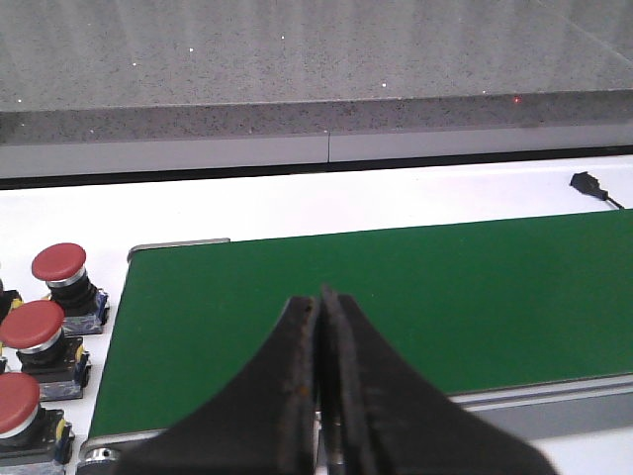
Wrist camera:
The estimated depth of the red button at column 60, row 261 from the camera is 36cm.
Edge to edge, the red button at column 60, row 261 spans 4cm.
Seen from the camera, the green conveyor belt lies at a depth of 34cm.
